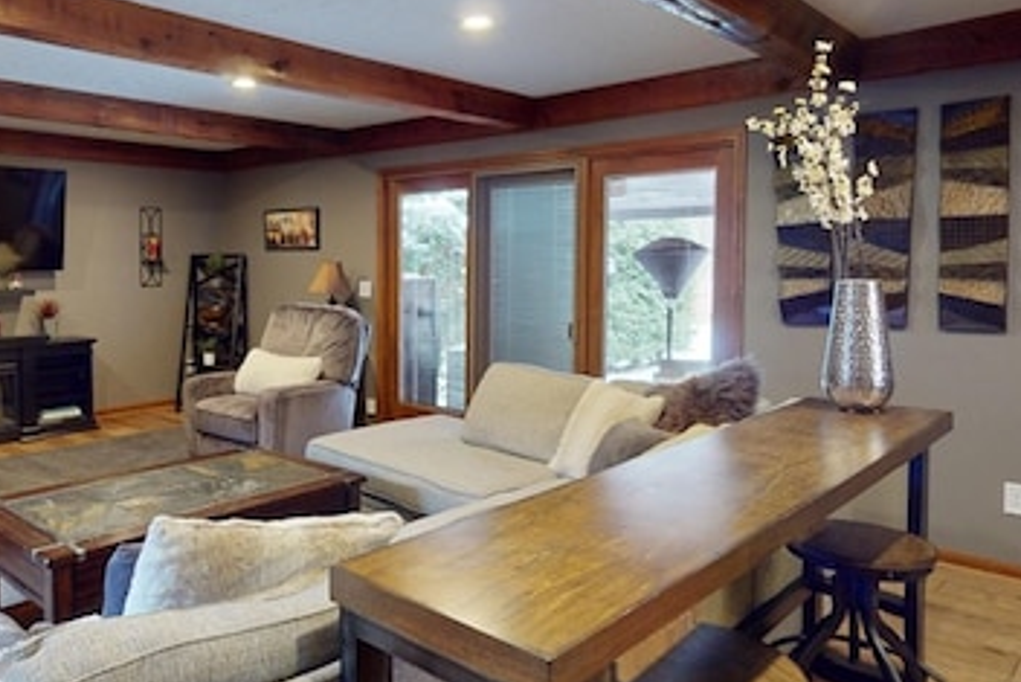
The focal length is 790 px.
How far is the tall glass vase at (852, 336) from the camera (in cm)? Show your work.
Edges: (857, 277), (856, 411)
Real span ~ 39.4 cm
Span in the image = sqrt((857 - 856)**2 + (411 - 277)**2) = 134 px
Depth = focal length * real span / span in the image = 790 * 39.4 / 134 = 232.3 cm
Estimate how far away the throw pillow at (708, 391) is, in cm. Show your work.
Edges: (654, 423), (761, 383)
Real span ~ 39.3 cm
Span in the image = sqrt((761 - 654)**2 + (423 - 383)**2) = 114 px
Depth = focal length * real span / span in the image = 790 * 39.3 / 114 = 272.3 cm
